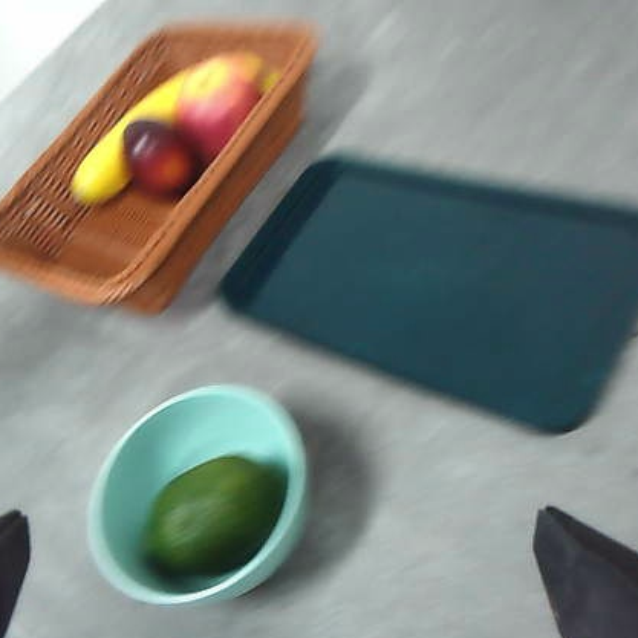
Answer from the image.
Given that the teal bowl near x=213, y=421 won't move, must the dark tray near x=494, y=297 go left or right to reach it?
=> Left.
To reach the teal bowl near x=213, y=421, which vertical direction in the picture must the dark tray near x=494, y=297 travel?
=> Down.
